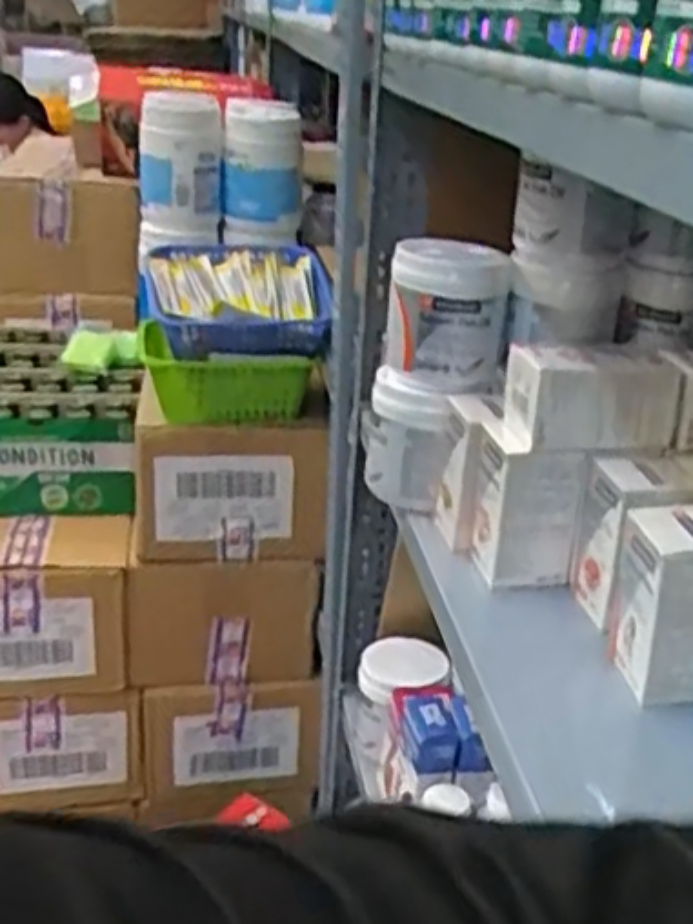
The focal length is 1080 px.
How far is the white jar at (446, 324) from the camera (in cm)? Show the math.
Edge pixels: (446, 239), (446, 391)
Physical span ≈ 11.5 cm
Apparent span = 391 − 239 = 152 px
Depth = focal length × physical span / apparent span = 1080 × 11.5 / 152 = 81.7 cm
